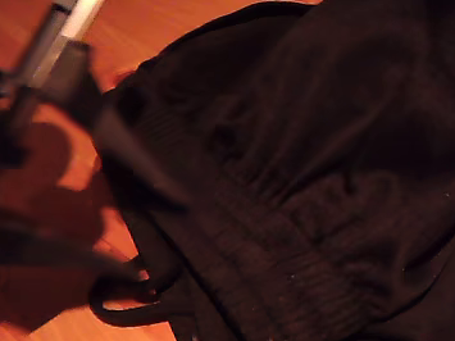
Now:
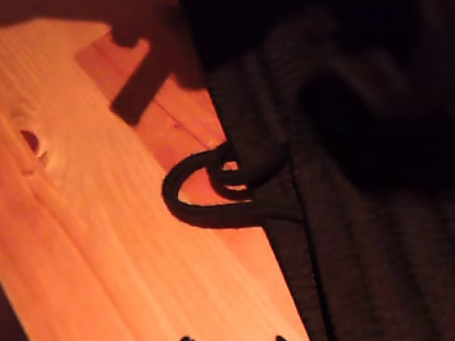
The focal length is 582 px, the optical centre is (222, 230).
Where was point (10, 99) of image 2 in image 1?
out of view
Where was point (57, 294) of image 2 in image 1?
out of view
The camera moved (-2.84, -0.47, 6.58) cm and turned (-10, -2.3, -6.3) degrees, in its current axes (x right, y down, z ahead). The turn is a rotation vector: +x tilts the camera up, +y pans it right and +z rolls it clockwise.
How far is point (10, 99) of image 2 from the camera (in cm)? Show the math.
Same point in image 1: out of view, so can't triangulate
Estimated depth ~ 31.9 cm
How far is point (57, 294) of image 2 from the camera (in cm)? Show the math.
Same point in image 1: out of view, so can't triangulate
Estimated depth ~ 25.5 cm
